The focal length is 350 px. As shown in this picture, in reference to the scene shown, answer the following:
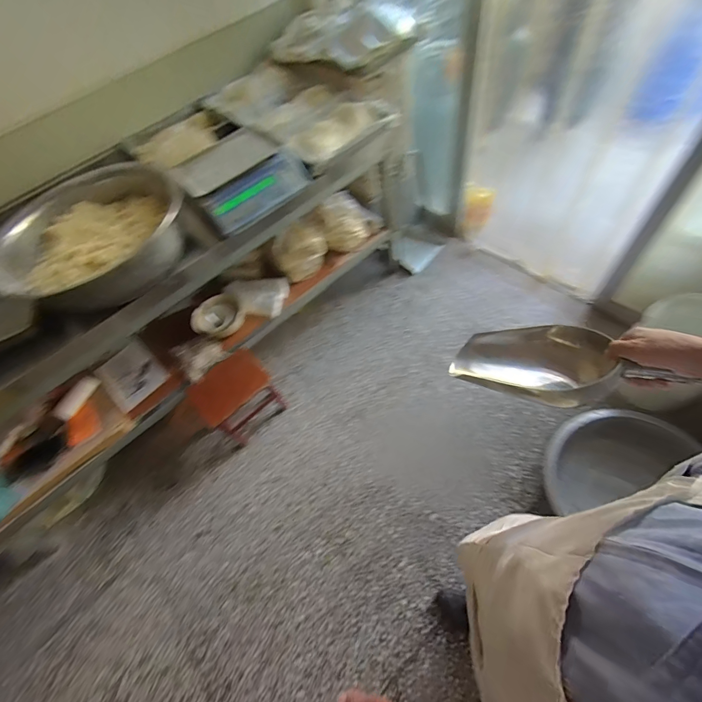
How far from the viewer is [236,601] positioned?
4.170ft

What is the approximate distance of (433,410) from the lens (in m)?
1.547

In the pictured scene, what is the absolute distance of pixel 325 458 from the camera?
1.497 metres

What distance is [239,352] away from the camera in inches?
58.34

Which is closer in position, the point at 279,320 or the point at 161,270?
the point at 161,270

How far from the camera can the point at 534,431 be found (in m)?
1.376

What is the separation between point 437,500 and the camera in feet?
4.413

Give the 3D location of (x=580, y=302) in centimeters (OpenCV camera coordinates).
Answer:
(111.3, -23.3, 169.8)

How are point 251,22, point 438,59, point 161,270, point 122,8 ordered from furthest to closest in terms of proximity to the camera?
point 122,8 > point 438,59 > point 251,22 > point 161,270

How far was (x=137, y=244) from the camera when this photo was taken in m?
1.025

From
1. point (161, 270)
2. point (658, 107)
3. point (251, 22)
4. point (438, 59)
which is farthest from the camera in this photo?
point (438, 59)

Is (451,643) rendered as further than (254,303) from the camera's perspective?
No

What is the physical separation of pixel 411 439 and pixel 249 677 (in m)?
0.982

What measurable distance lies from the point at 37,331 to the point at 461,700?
164.8cm

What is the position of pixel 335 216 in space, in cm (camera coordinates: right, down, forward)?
(-7.2, -62.4, 161.9)

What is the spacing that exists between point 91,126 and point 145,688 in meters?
2.057

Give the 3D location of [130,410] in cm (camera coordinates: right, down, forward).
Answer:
(-88.8, 24.0, 140.9)

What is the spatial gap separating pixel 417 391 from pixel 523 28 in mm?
2017

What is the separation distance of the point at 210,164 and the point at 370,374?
3.485ft

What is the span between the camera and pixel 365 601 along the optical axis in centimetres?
120.6

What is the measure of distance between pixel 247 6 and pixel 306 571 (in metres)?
2.699

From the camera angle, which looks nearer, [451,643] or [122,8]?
[451,643]

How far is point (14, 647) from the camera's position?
4.389 ft
